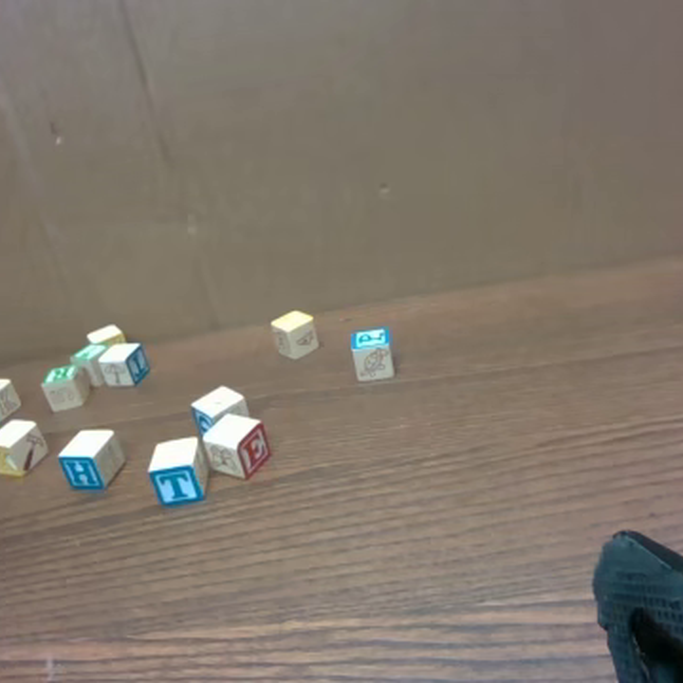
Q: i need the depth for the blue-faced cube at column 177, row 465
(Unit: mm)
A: 394
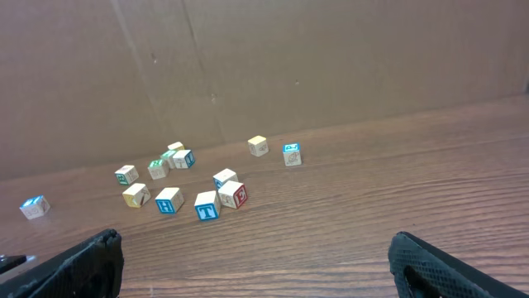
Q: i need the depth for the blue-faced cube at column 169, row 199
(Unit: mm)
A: 426
